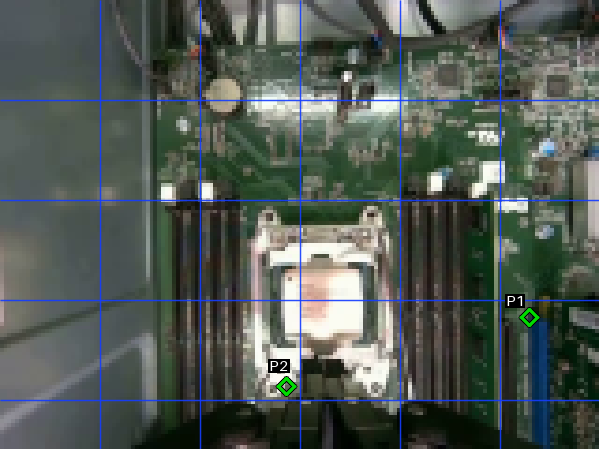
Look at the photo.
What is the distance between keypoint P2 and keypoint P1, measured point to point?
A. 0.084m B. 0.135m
B.

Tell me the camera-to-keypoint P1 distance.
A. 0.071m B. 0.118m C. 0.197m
C.

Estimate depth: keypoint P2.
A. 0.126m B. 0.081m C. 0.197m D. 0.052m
C.

